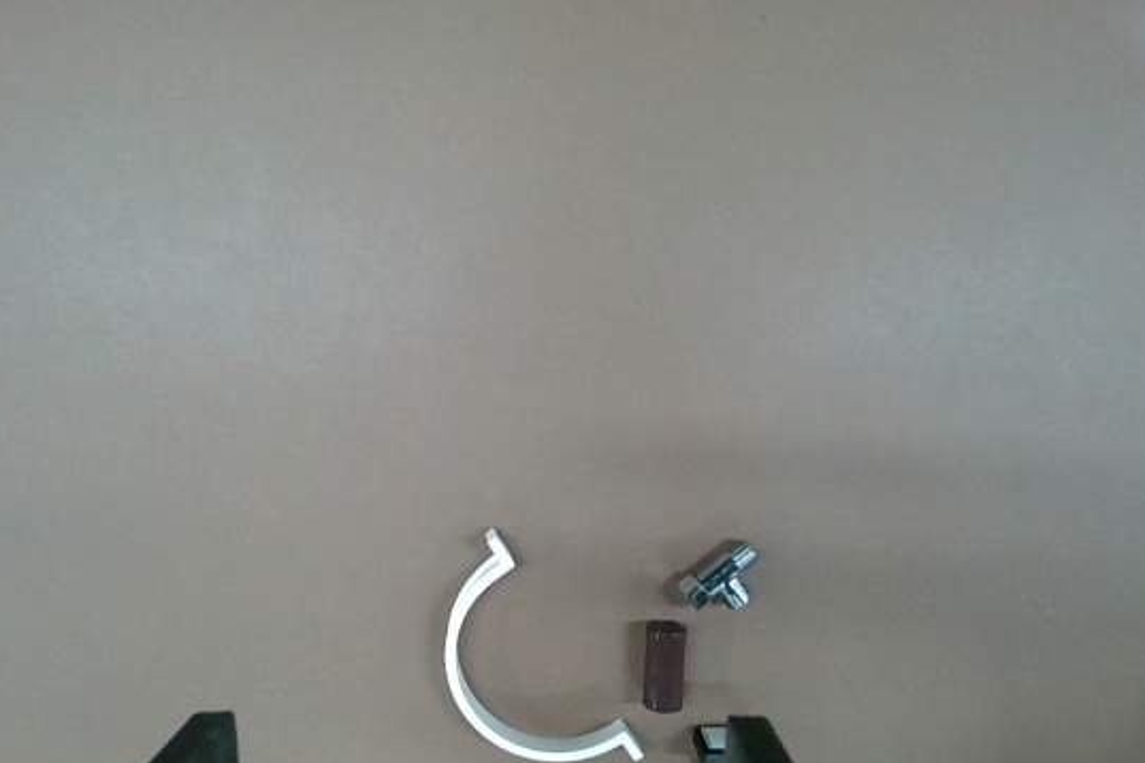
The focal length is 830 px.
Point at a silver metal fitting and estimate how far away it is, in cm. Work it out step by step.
Position in the image: (719, 580)
Edge pixels: (692, 607), (754, 562)
Span in pixels = √((754 − 692)² + (607 − 562)²) = 77 px
True span ≈ 5.6 cm
Depth = focal length × true span / span in pixels = 830 × 5.6 / 77 = 60.4 cm
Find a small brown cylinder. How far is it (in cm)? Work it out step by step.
Position in the image: (666, 638)
Edge pixels: (662, 713), (666, 621)
Span in pixels = √((666 − 662)² + (713 − 621)²) = 92 px
True span ≈ 6.7 cm
Depth = focal length × true span / span in pixels = 830 × 6.7 / 92 = 60.4 cm
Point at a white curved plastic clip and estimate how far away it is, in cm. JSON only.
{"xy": [538, 749], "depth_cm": 60.2}
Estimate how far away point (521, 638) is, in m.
0.607
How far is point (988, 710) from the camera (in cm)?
63.7
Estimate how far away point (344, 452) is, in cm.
58.3
